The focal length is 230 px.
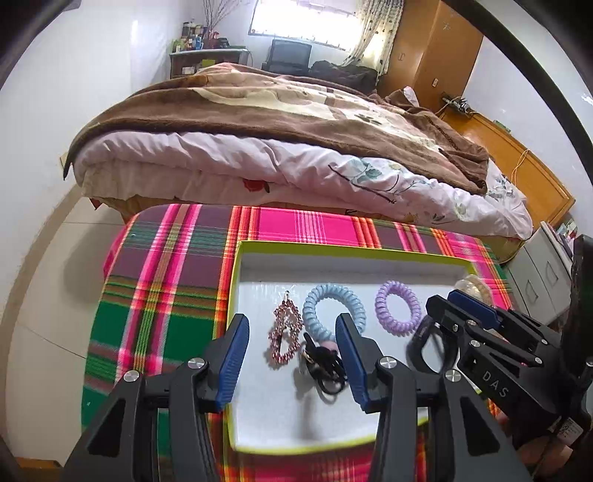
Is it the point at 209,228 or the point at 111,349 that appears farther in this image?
the point at 209,228

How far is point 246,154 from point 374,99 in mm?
1664

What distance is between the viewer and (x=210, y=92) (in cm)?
55.1

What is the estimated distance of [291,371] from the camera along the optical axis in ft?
0.50

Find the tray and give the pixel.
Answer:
[237, 281]

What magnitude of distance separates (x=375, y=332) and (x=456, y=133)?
5.232 feet

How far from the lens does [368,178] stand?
19.52 inches

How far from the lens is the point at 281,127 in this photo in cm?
51.1

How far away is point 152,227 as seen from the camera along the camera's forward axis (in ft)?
0.68

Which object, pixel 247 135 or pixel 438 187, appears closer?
pixel 247 135

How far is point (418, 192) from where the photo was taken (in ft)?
1.69

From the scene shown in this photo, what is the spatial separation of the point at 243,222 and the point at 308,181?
293 mm

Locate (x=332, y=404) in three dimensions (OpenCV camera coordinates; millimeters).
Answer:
(28, 106, 140)

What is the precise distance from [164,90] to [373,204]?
694mm

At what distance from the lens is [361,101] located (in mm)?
1279

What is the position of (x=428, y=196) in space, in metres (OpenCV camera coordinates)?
(0.363, -0.169, 0.522)

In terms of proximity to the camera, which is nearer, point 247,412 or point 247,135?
point 247,412

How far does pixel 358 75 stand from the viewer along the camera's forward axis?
165.8 centimetres

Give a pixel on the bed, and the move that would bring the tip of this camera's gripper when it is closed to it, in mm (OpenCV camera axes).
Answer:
(260, 163), offset (-72, -242, 329)
